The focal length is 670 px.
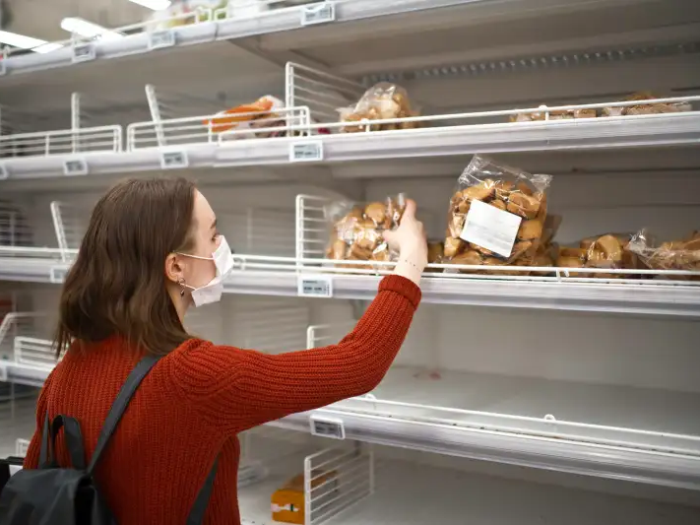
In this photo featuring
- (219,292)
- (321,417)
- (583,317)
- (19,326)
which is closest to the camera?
(219,292)

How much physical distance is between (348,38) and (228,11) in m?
0.36

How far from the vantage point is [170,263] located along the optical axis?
1.29 metres

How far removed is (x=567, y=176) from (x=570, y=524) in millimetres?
1012

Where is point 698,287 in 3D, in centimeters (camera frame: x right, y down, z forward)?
(71, 5, 138)

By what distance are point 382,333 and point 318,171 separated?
1.00 metres

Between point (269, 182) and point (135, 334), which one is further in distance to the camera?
point (269, 182)

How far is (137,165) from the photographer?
2106 millimetres

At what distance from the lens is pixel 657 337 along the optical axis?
201 cm

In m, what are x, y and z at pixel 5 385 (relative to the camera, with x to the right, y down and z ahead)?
(-1.65, 0.59, 3.20)

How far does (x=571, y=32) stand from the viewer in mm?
1936

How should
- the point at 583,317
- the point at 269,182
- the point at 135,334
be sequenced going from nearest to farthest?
the point at 135,334 < the point at 583,317 < the point at 269,182

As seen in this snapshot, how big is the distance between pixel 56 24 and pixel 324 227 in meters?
1.44

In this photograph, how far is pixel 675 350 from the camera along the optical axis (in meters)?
1.99

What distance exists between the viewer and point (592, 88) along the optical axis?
2.03m

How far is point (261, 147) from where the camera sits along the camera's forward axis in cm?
186

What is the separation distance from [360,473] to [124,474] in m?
1.23

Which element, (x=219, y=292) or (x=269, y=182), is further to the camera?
(x=269, y=182)

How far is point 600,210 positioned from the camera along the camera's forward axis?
6.68 ft

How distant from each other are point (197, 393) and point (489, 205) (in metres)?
0.84

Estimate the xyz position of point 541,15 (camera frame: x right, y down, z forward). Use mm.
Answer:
(508, -654, 1799)

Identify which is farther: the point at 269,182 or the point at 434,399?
the point at 269,182

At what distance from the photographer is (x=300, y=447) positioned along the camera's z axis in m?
2.56
